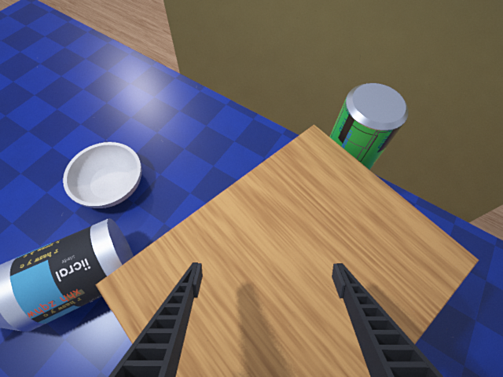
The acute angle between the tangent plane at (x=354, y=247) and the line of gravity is 90 deg.
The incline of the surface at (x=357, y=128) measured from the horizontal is 90 deg.
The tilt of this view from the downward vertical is 28 deg.
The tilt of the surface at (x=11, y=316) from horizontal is 47 deg.
